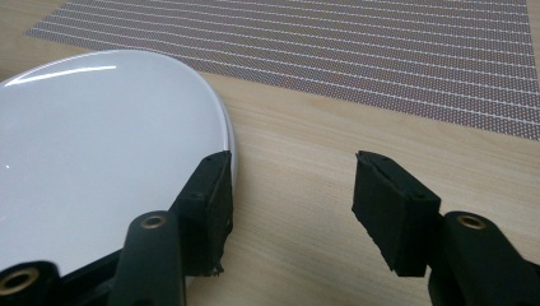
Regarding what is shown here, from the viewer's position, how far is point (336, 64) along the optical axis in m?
0.207

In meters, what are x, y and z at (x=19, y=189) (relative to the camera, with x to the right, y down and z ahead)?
(-0.153, 0.022, 0.169)

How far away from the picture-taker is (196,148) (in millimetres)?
159

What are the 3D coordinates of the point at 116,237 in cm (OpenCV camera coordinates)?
(-7.5, 4.1, 13.5)

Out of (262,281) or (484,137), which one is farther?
(484,137)

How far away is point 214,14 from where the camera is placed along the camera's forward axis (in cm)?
26.4

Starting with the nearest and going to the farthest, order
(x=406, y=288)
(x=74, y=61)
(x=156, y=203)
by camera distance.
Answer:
(x=406, y=288) → (x=156, y=203) → (x=74, y=61)

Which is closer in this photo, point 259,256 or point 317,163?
point 259,256

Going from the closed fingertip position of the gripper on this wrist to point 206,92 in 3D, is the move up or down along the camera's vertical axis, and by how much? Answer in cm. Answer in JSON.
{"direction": "up", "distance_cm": 4.4}

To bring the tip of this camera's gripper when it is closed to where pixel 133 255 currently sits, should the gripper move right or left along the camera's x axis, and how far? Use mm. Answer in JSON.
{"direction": "left", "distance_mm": 37}

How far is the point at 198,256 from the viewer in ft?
0.239

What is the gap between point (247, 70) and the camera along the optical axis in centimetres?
21.4

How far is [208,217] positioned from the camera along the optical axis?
0.070 meters

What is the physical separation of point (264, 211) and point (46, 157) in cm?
14.7

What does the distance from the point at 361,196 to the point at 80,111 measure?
0.194 meters

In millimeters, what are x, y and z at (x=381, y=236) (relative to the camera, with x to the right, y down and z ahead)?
(32, 24, 79)

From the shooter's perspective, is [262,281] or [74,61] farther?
[74,61]

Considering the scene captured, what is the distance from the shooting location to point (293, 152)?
0.554 ft

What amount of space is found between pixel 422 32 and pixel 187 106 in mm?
189

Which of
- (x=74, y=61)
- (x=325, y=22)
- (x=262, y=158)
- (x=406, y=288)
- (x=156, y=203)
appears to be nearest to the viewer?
(x=406, y=288)

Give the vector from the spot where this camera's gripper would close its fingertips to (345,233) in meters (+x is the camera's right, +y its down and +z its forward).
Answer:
(0.030, 0.032, 0.026)

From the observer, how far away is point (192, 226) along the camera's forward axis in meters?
0.070

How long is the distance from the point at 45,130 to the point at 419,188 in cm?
22.5

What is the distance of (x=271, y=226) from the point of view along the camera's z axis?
0.475 feet

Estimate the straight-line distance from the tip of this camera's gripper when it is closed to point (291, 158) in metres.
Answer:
0.054

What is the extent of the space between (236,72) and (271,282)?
0.153 m

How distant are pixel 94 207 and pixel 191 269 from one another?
0.111 meters
